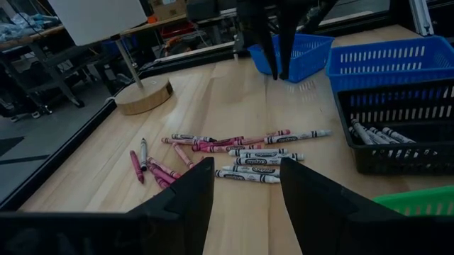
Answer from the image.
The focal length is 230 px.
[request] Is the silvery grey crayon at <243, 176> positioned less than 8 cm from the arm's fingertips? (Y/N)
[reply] N.
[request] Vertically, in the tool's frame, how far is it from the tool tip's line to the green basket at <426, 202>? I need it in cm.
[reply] 4.8 cm down.
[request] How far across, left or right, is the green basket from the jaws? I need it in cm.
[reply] 13.0 cm right.
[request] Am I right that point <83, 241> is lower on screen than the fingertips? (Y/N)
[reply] Y.
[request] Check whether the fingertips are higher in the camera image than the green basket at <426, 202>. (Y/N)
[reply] Y.
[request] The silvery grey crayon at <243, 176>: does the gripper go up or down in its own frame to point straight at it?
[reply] Down.
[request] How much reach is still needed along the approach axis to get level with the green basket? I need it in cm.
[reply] 3.8 cm.
